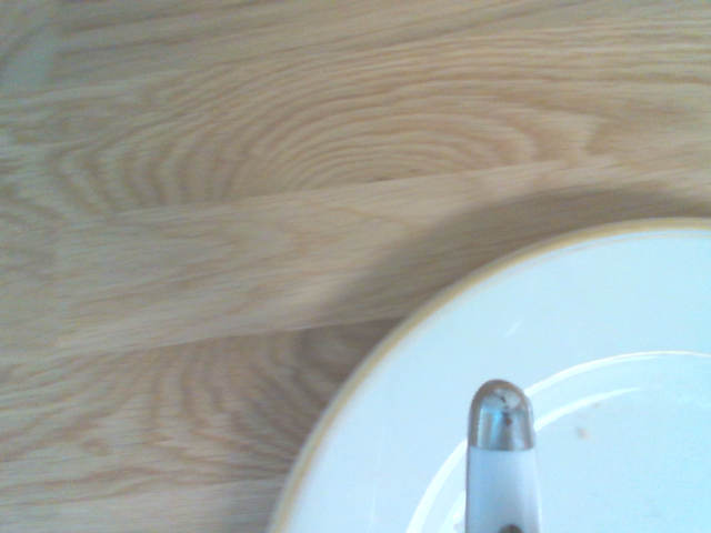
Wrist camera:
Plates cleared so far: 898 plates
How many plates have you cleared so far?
898 plates
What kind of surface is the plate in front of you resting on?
It is resting on a light brown wooden surface with visible grain.
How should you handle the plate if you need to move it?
Gently, keeping it level
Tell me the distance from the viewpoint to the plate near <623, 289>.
Roughly 22.1 cm from the viewpoint.
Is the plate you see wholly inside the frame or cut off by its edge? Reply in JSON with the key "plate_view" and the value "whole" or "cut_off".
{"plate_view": "cut_off"}
